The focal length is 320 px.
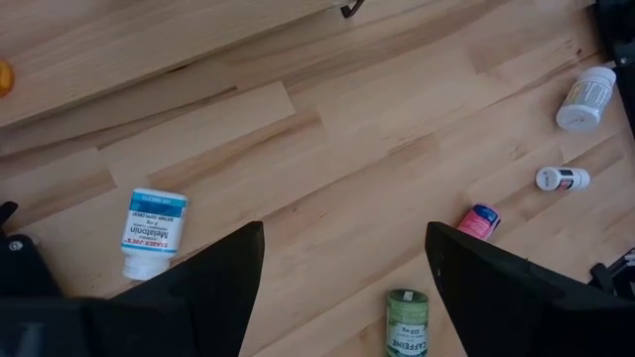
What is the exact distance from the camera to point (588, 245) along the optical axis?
52.1cm

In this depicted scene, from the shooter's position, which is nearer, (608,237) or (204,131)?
(204,131)

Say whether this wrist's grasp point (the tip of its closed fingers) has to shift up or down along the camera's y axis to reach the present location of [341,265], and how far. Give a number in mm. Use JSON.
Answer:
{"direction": "down", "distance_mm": 84}

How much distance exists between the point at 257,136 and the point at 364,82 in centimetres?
15.2

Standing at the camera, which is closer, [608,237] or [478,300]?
[478,300]

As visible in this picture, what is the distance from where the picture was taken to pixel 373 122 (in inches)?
16.04

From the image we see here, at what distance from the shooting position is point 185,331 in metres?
0.055

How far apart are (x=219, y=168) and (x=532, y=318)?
332 millimetres

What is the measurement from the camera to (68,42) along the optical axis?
274 millimetres

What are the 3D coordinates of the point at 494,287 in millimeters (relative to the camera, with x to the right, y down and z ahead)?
(39, 24, 72)

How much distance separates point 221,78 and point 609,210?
0.645 metres

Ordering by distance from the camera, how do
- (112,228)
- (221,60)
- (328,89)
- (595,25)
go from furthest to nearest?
(595,25) > (328,89) > (221,60) > (112,228)

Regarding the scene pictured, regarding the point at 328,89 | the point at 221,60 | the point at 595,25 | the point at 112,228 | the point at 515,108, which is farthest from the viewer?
the point at 595,25

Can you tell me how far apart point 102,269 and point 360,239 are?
0.928ft

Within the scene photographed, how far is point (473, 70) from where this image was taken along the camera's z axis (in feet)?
1.485

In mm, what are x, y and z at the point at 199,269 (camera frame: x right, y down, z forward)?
(-26, 19, 69)

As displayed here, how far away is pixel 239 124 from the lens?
36.0 cm

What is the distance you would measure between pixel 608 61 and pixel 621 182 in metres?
0.205

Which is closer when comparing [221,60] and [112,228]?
[112,228]

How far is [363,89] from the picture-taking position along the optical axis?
40.3 centimetres

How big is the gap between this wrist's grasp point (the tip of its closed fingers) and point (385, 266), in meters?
0.325

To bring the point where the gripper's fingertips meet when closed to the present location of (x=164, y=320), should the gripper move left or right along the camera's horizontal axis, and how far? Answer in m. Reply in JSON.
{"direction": "left", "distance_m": 0.034}

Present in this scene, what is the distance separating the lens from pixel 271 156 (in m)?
0.370

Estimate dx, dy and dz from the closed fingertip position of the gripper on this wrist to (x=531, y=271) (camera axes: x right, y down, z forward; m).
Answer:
(0.037, 0.001, -0.039)

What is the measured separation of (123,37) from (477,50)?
0.440m

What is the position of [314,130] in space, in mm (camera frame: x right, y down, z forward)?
(-7, -61, 385)

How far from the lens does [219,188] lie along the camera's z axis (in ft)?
1.161
